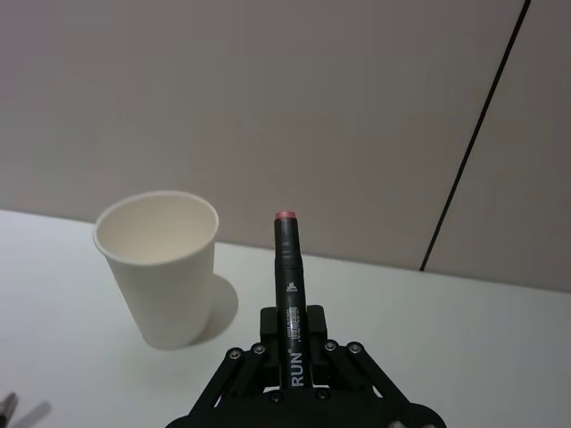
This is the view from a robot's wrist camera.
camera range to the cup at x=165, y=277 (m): 0.24
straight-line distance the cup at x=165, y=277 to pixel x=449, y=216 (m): 0.27
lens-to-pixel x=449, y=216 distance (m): 0.34
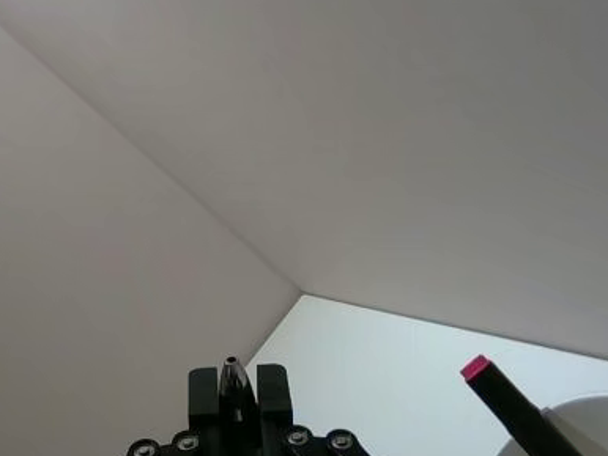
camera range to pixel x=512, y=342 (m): 0.50
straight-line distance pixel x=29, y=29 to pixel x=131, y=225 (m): 0.29
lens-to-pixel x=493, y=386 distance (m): 0.27
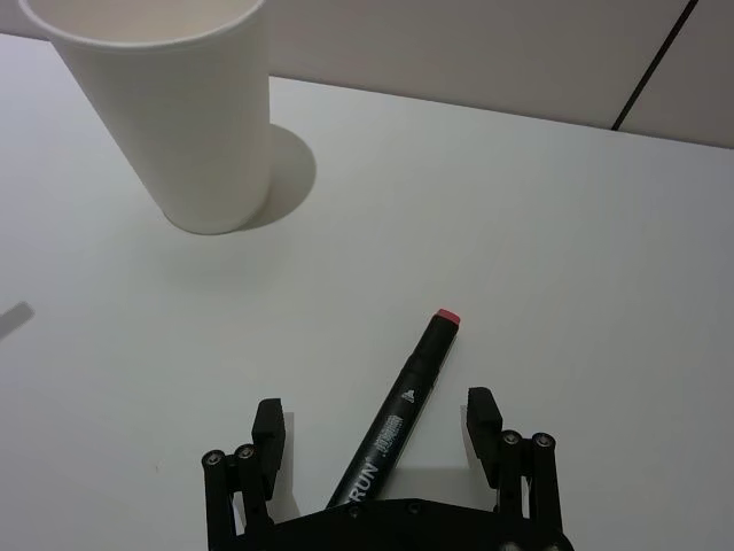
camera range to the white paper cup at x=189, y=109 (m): 0.17
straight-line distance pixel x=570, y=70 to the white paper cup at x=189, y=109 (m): 0.23
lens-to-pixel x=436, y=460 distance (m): 0.19
